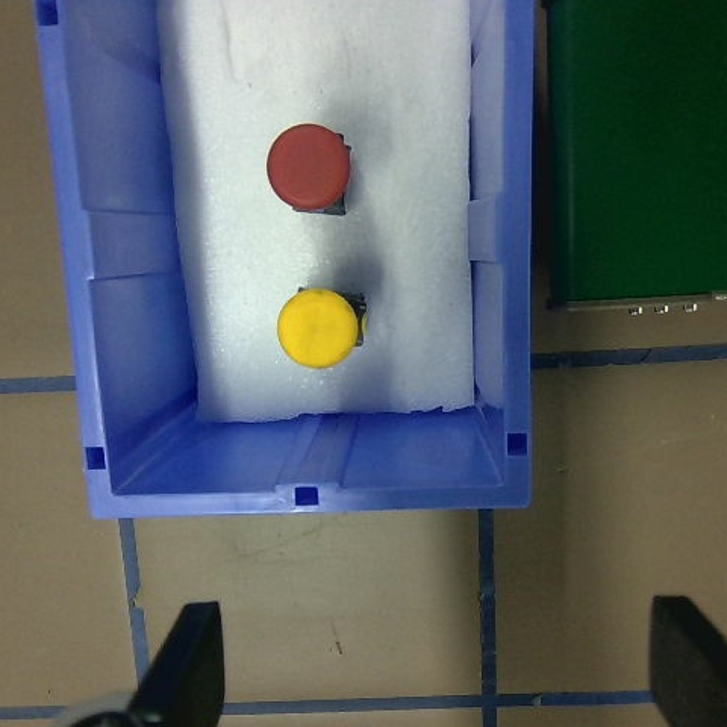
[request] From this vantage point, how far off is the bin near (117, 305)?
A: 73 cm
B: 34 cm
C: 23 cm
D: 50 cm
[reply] B
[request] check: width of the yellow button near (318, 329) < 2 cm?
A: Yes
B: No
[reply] B
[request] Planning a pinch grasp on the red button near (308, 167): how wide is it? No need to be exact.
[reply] 4 cm
